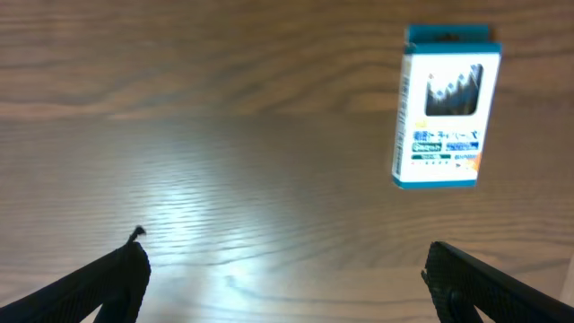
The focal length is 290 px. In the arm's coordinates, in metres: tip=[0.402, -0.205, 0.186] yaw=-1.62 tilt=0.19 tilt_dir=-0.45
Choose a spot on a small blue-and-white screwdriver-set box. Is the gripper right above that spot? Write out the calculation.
Small blue-and-white screwdriver-set box: pixel (451, 58)
Where the gripper would land: (270, 145)
Gap right in the picture ≈ 0.153 m
Gap up in the picture ≈ 0.080 m
Picture right, in the arm's axes = (cos(yaw), sin(yaw)) = (cos(-1.62), sin(-1.62)) = (-0.049, -0.999)
Picture up, in the arm's axes = (-sin(yaw), cos(yaw)) = (0.999, -0.049)
Move = gap right * picture right + gap up * picture up = 0.153 * (-0.049, -0.999) + 0.080 * (0.999, -0.049) = (0.072, -0.157) m
Goal = tip + move = (0.402, -0.205) + (0.072, -0.157) = (0.474, -0.362) m
Length of the move = sqrt(0.072^2 + (-0.157)^2) = 0.173 m
Lined up (within 0.02 m)? 0.173 >= 0.02, so no
